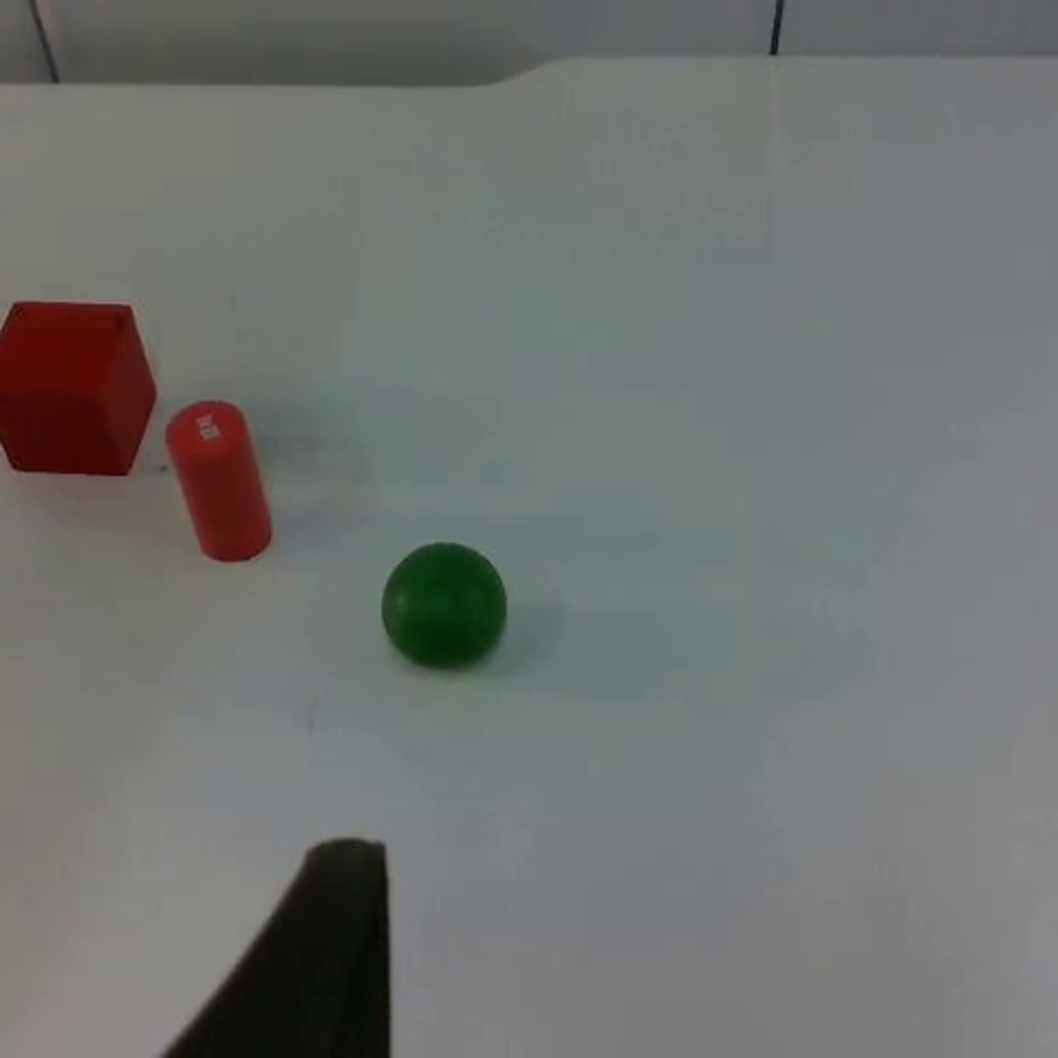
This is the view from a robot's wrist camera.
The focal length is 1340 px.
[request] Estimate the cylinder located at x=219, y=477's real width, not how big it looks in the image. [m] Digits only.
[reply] 0.028
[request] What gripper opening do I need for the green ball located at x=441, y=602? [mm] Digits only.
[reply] 43
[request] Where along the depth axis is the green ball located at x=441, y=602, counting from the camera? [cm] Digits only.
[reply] 45.4
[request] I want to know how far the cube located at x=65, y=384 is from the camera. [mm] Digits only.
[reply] 508
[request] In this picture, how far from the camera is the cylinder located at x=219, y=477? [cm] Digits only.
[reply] 47.8
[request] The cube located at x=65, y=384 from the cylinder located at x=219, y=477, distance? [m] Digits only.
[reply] 0.078
